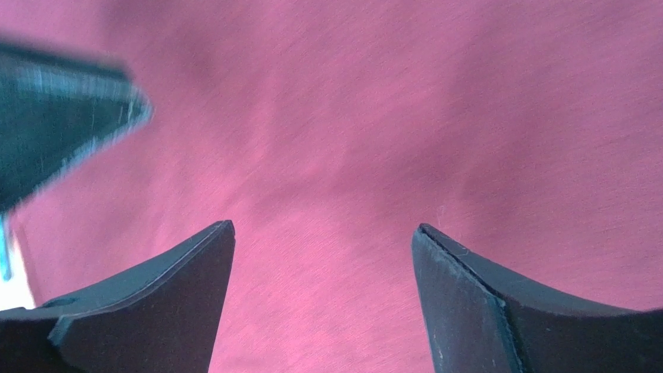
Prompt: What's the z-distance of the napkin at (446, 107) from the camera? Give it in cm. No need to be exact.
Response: Looks like 18 centimeters.

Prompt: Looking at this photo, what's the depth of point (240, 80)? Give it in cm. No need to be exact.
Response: About 21 centimeters.

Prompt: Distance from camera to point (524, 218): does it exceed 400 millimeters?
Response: Nope

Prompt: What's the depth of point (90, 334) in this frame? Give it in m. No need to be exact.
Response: 0.06 meters.

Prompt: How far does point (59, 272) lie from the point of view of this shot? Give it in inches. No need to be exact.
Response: The depth is 13 inches.

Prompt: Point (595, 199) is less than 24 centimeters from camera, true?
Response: Yep

